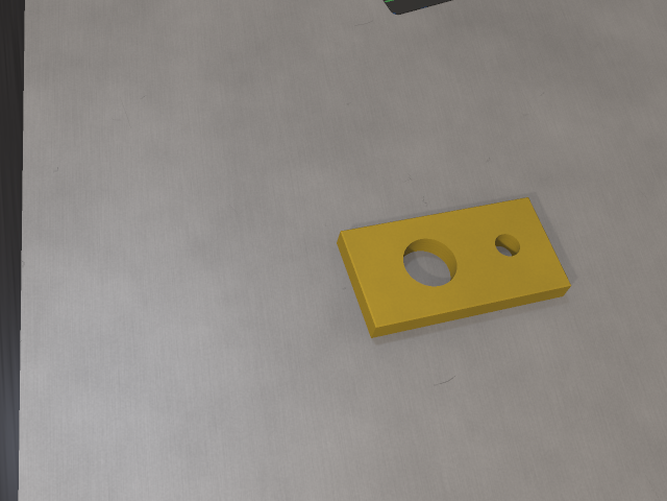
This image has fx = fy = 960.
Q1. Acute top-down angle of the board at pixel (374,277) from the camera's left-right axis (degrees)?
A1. 18

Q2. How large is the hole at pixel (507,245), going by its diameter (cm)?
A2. 1.0

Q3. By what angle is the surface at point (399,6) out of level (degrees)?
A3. 1

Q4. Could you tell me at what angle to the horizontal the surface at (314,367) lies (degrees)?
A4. 0

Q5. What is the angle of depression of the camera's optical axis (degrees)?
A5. 57

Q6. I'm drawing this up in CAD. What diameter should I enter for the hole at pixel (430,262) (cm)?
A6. 2.1

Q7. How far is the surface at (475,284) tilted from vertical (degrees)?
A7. 90

